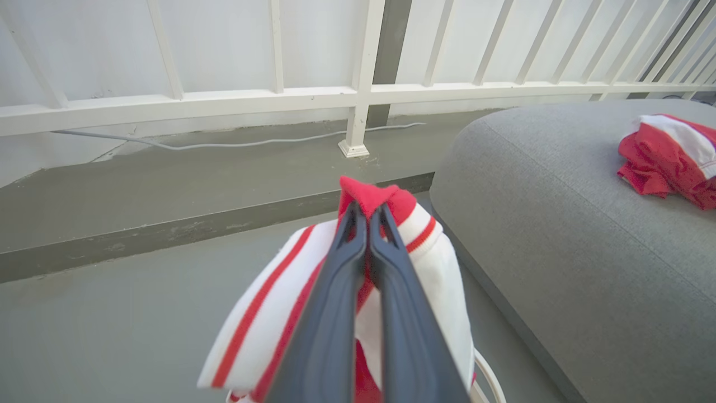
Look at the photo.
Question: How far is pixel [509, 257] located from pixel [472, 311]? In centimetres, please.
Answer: Approx. 17.8 centimetres

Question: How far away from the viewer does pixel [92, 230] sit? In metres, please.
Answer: Approx. 0.485 metres

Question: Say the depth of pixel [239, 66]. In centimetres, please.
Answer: Approx. 73.7 centimetres

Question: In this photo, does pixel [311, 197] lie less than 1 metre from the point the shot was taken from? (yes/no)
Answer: Yes

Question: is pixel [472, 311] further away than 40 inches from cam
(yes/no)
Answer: No

